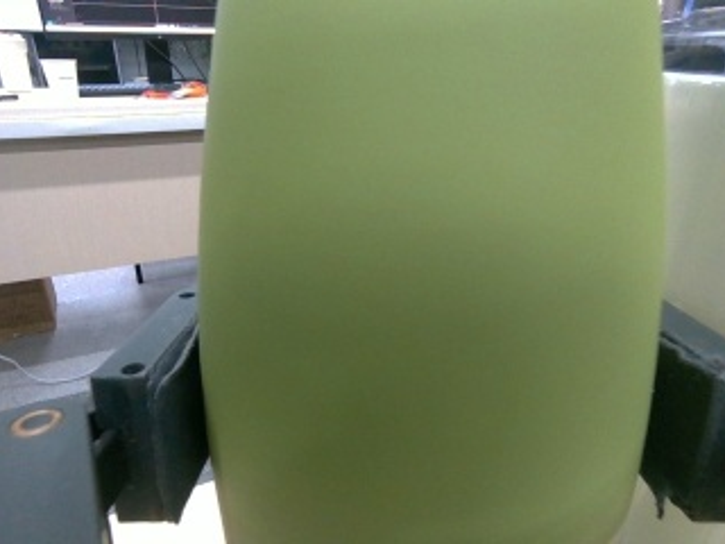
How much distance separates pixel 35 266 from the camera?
1.254 meters

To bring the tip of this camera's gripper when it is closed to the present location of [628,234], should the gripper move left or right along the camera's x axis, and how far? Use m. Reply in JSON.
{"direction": "right", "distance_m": 0.021}

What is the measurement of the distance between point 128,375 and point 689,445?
3.20 inches

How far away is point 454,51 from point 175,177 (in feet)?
4.440

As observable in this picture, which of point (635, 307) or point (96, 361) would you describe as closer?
point (635, 307)

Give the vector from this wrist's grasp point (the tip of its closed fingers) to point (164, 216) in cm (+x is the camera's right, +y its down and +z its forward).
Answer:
(-54.3, -15.7, 121.1)

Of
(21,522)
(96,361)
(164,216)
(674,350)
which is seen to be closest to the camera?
(21,522)

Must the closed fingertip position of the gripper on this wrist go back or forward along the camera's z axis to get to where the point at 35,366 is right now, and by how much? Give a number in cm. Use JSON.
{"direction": "forward", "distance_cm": 134.3}

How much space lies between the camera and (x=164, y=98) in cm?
129.4

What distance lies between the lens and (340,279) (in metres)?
0.056

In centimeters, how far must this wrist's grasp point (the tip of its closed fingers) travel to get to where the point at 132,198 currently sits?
131.8

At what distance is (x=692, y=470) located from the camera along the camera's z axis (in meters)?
0.070

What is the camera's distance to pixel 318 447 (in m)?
0.063

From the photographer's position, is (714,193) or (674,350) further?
(714,193)

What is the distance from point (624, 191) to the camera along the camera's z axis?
0.184 feet

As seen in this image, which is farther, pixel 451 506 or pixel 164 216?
pixel 164 216

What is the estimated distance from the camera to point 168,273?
2.064 metres

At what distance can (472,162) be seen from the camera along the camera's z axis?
0.053 metres

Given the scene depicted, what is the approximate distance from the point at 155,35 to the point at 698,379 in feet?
5.631

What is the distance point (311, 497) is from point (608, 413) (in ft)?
0.133

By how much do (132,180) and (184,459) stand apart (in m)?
1.325

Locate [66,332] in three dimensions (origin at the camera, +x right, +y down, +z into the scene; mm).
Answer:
(-981, 200, 1632)

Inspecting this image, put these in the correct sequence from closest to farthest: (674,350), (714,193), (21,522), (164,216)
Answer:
(21,522), (674,350), (714,193), (164,216)

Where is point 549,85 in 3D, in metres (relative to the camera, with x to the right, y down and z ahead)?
(0.020, -0.020, 0.052)

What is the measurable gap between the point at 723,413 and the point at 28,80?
175.8 centimetres

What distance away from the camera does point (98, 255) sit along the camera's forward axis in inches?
51.31

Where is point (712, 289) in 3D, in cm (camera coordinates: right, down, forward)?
(7.0, 0.3, 9.6)
